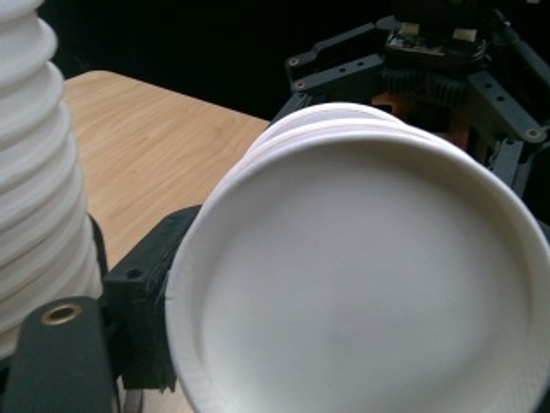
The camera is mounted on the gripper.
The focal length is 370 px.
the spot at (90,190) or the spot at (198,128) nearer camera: the spot at (90,190)
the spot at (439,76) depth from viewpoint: 7 inches
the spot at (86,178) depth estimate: 16 inches
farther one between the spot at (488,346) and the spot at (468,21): the spot at (468,21)
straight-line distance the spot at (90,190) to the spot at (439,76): 13 inches
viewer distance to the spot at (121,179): 16 inches
